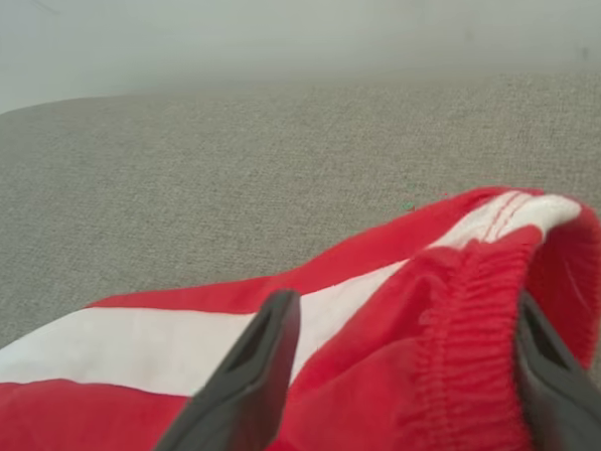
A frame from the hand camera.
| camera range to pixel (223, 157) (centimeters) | 29.0 |
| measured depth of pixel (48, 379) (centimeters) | 22.0 |
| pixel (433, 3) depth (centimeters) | 37.5 |
